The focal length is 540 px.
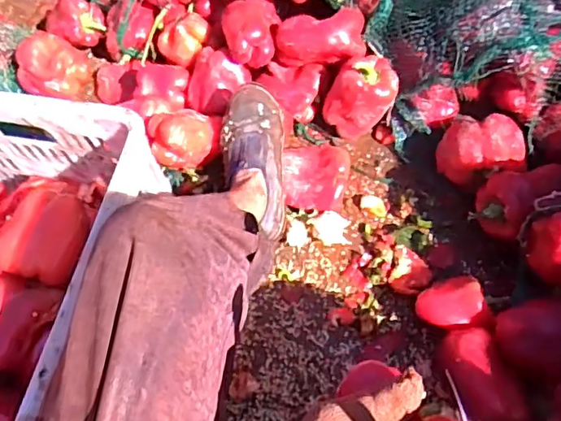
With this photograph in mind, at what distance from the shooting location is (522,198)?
697 millimetres

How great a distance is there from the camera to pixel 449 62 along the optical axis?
0.742 metres

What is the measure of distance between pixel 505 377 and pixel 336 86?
0.455 meters

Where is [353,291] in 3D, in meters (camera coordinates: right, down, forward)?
(0.101, 0.112, 0.748)

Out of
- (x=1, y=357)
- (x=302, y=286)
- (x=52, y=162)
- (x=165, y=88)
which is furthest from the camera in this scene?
(x=165, y=88)

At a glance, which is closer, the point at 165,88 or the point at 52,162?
the point at 52,162

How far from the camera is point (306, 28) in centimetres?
78.6

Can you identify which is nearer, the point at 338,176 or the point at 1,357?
the point at 1,357

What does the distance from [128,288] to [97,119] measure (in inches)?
11.18

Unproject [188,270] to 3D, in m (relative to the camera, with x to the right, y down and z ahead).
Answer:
(-0.061, 0.040, 0.358)

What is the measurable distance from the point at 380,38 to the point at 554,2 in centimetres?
23.4

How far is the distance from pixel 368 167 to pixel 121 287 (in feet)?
1.899

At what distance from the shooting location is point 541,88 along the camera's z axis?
75.2 centimetres

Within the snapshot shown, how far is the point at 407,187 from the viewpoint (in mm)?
817

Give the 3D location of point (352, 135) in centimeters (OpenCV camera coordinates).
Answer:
(11.5, -12.0, 86.2)

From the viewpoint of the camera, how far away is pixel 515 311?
0.635m

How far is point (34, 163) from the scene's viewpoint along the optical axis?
679mm

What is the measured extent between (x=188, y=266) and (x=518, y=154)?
0.556 metres

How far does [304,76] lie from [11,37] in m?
0.547

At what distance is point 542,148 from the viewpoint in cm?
78.6

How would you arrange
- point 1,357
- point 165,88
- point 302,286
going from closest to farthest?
1. point 1,357
2. point 302,286
3. point 165,88

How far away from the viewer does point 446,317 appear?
0.666m
